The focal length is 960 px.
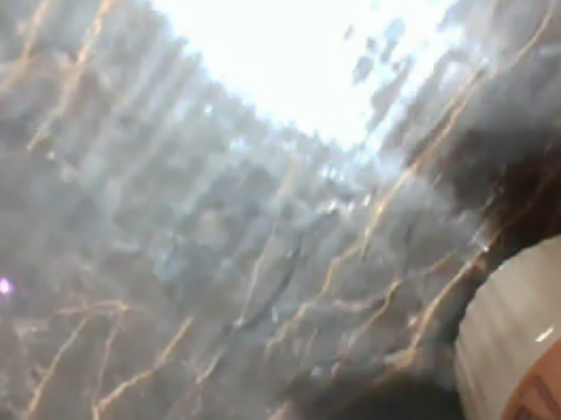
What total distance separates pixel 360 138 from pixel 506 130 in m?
0.044

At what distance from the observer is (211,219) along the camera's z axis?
29.8cm

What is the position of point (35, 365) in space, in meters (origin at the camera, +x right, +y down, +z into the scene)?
(-0.078, 0.050, 0.310)

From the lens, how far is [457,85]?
0.287 metres

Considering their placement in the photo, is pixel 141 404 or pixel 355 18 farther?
pixel 141 404

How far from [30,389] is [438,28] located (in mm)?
170

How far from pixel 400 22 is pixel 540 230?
0.076m

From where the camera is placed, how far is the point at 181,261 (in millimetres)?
301

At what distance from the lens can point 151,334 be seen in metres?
0.305

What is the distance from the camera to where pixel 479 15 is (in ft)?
0.930

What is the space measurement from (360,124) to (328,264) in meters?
0.044

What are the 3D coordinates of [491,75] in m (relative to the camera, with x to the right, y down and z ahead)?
(0.063, -0.040, 0.285)

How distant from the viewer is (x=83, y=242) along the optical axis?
0.994 feet

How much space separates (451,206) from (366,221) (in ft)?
0.087

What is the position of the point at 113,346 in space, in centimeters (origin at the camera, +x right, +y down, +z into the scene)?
(-5.3, 4.4, 30.7)

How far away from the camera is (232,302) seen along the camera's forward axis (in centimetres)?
30.2

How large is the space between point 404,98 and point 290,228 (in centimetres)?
5.2

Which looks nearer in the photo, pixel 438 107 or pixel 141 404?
pixel 438 107

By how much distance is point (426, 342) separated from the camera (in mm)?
298

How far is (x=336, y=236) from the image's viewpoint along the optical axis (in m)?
0.296
